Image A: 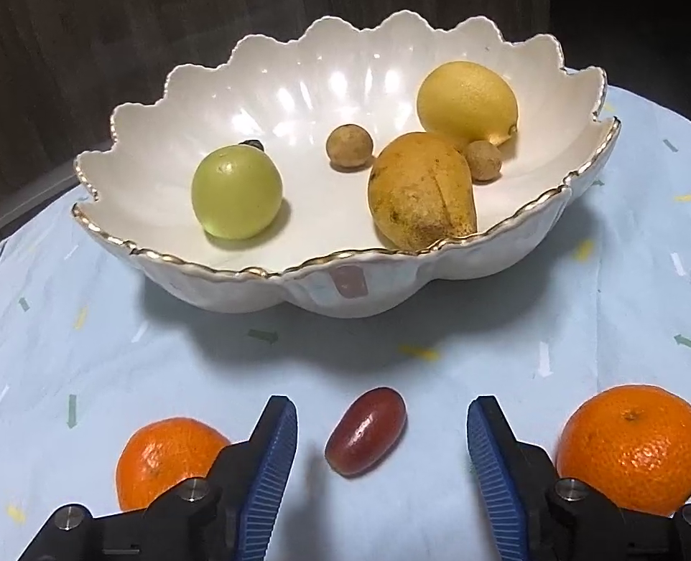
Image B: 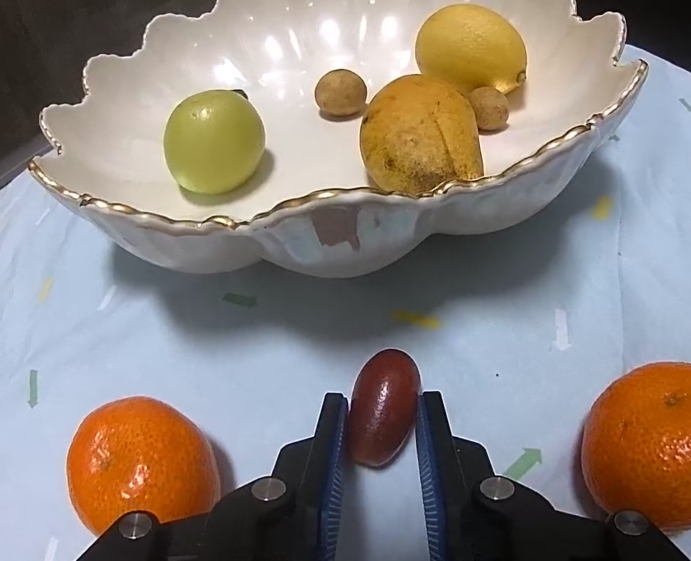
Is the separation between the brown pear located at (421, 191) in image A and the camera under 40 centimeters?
yes
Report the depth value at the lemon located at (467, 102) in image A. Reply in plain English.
Maybe 21.9 centimeters.
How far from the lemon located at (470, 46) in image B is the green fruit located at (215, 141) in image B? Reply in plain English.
Around 12.9 centimeters.
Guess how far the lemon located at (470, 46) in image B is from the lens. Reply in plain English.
That's 18.8 centimeters.
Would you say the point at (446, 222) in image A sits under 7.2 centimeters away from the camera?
no
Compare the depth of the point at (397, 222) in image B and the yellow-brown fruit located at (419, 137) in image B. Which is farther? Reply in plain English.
The yellow-brown fruit located at (419, 137) in image B.
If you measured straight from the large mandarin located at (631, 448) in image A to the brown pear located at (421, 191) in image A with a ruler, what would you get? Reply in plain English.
12.9 centimeters
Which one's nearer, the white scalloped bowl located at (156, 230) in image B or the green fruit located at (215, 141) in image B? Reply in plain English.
The white scalloped bowl is in front.
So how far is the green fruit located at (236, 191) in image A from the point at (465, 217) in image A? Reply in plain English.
Approximately 10.6 centimeters.
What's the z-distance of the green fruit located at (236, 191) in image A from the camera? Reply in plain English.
Maybe 20.3 centimeters.
